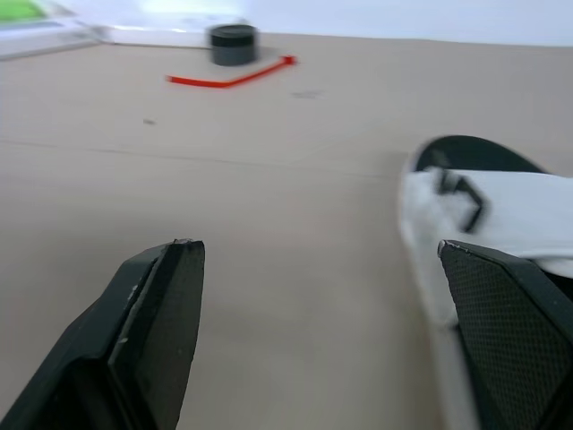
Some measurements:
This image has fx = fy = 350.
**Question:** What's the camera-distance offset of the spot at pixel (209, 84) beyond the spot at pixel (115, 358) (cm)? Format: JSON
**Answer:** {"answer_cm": 35.4}

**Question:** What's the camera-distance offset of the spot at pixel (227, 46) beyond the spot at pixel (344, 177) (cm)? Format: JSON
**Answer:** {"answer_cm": 17.2}

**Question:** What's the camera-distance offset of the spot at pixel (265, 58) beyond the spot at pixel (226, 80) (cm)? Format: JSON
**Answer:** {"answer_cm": 6.4}

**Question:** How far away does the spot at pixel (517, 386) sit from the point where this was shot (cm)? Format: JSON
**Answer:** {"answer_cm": 6.7}

